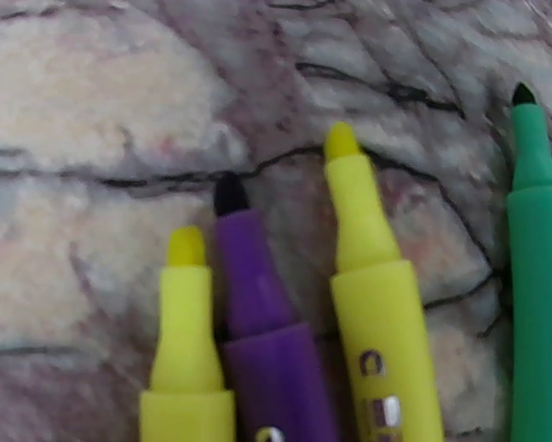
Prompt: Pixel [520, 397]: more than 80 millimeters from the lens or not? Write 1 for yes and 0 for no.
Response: 1

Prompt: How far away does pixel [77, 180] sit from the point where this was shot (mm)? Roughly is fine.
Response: 97 millimeters

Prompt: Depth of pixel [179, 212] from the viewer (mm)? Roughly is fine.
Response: 100 millimeters

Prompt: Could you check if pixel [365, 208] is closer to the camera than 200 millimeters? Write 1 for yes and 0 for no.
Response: 1

